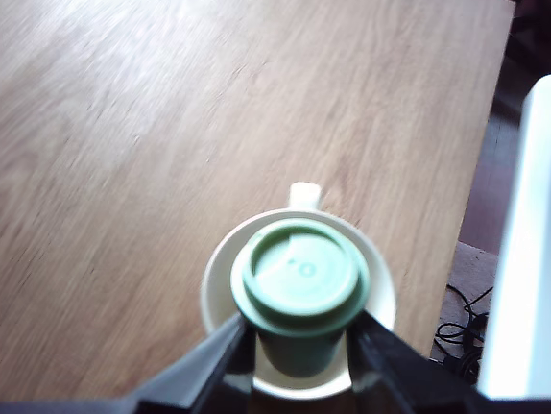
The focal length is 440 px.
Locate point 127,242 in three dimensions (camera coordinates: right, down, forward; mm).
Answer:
(-93, 22, 275)

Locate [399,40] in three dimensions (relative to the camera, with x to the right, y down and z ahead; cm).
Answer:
(10.7, -14.3, 38.0)

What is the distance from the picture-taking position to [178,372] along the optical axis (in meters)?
0.090

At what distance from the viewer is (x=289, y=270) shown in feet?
0.326

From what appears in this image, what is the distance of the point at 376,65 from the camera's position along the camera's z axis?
364 mm

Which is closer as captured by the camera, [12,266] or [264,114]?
[12,266]

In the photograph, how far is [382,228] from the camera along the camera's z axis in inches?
11.52

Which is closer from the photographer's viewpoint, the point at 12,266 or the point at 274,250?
the point at 274,250

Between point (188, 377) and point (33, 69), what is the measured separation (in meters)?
0.328

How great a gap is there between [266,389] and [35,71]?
29.8 cm

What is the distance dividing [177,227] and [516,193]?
24.4cm

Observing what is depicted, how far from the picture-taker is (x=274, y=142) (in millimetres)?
320

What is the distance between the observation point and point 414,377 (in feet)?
0.277

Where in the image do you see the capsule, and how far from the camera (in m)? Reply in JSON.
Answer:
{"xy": [299, 284], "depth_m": 0.097}

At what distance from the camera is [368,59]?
1.203ft

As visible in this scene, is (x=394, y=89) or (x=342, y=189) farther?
(x=394, y=89)

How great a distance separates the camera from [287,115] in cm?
33.3

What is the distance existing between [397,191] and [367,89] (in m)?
0.094
